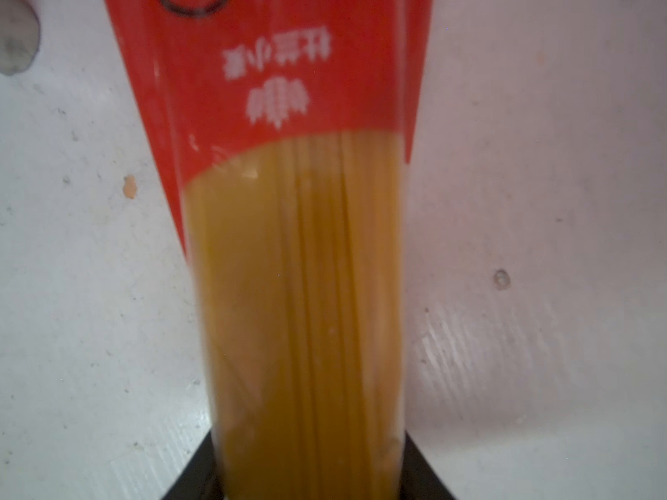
Prompt: Depth estimate for pixel (524, 389), please. Answer in centimeters.
Response: Its depth is about 9.7 cm.

Prompt: distance camera pixel (624, 236)
Answer in centimeters.
Response: Pixel (624, 236) sits about 8.8 cm away.

Prompt: Estimate the real-world distance between pixel (624, 236) and pixel (524, 389). Answer in centimeters.
Response: roughly 5.0 cm

Prompt: camera to pixel (111, 183) distance pls
Answer in centimeters.
Response: 9.2 cm, roughly.

